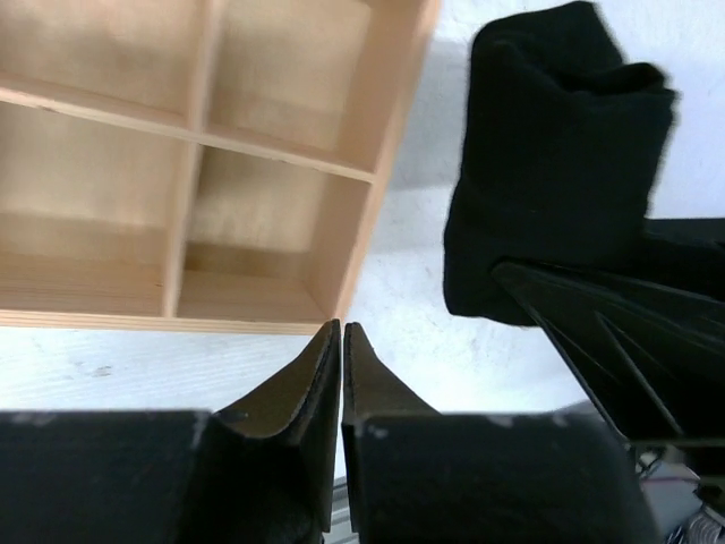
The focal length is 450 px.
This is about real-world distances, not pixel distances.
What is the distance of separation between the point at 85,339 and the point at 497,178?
212 millimetres

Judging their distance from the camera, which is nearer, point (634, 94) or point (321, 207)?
point (634, 94)

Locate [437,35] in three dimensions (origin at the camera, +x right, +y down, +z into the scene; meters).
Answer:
(0.040, -0.126, 0.230)

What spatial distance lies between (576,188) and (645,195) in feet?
0.09

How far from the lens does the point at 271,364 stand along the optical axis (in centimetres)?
27.7

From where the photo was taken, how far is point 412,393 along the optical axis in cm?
8.6

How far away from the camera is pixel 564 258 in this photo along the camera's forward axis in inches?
5.84

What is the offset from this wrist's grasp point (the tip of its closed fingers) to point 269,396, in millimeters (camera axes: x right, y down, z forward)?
(-12, 5, -66)

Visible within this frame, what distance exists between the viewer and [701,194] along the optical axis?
14.87 inches

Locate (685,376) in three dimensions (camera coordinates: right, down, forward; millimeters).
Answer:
(101, 31, 136)

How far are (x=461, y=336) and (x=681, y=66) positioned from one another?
242 millimetres

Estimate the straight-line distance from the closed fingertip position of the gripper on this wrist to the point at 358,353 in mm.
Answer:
40

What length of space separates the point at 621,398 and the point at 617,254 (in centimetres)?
5.1

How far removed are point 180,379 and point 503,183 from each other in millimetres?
210

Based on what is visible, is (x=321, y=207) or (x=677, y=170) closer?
(x=321, y=207)

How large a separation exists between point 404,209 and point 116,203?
0.503 feet

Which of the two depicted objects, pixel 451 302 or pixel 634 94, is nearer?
pixel 634 94

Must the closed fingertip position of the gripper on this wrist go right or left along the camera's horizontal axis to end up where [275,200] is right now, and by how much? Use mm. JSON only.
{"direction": "left", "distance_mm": 39}

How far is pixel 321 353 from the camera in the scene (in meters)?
0.11

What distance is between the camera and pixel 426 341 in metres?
0.32

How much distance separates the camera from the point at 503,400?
1.280 ft

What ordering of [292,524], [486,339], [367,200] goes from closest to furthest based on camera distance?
[292,524]
[367,200]
[486,339]

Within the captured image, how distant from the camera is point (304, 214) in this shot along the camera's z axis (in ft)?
0.79

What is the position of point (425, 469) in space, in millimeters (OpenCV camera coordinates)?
(5, 13, 31)

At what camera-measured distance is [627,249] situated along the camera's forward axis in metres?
0.15

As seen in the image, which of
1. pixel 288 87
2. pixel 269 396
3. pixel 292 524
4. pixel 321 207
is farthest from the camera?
pixel 321 207

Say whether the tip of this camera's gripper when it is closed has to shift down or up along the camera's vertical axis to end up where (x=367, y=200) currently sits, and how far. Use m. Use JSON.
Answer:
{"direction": "up", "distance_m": 0.048}
